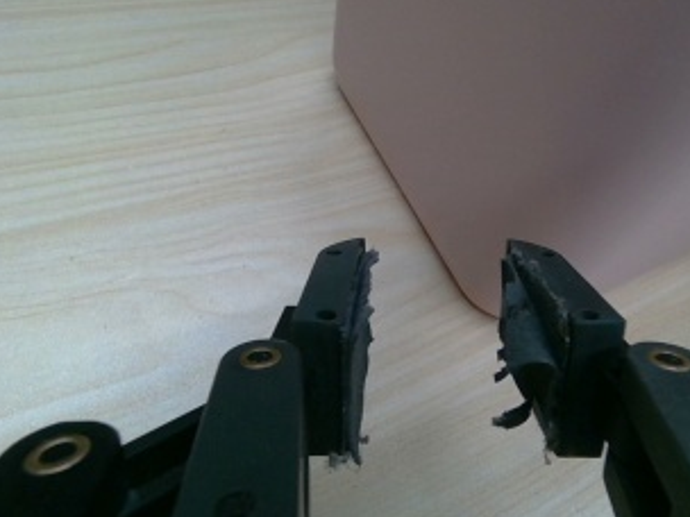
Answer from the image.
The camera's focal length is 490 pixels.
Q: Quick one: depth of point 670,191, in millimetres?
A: 107
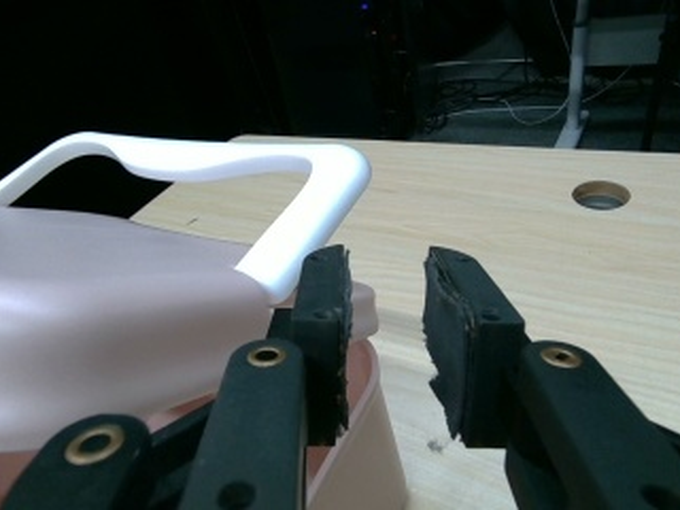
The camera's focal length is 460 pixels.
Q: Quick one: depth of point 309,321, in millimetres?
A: 75
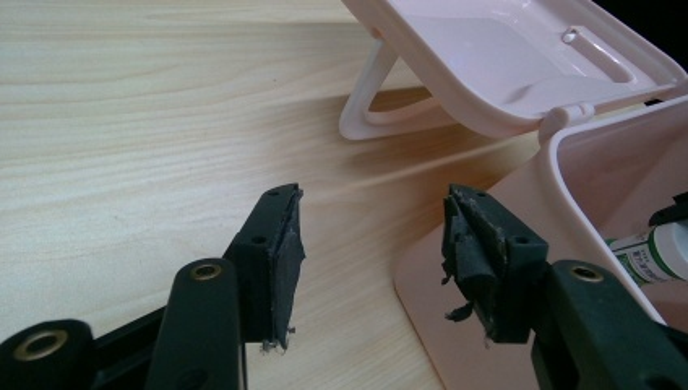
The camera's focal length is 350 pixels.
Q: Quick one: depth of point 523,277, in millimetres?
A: 74
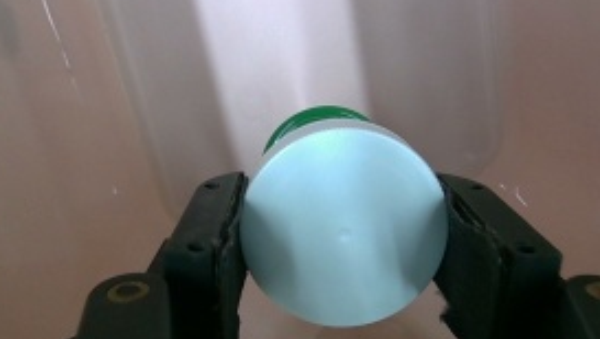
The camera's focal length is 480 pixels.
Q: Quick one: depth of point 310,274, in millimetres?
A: 91
